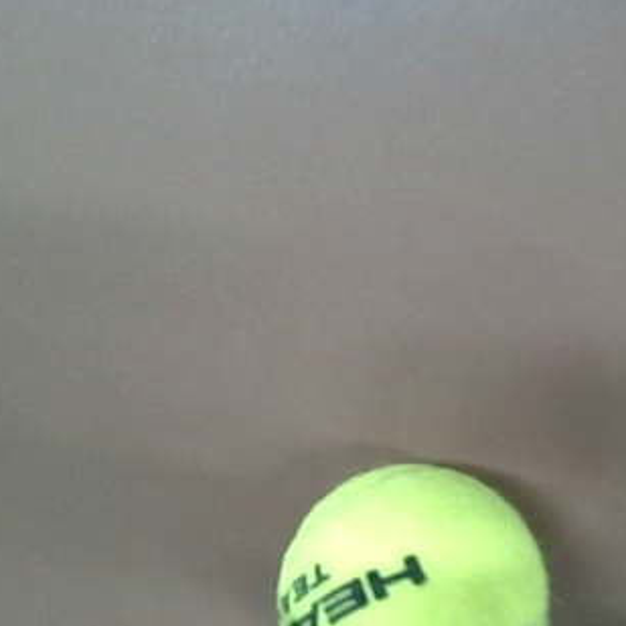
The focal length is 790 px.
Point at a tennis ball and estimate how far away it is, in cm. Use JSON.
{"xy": [414, 594], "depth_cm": 17.2}
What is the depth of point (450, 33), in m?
0.185
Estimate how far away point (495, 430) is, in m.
0.208
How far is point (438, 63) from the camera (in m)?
0.187
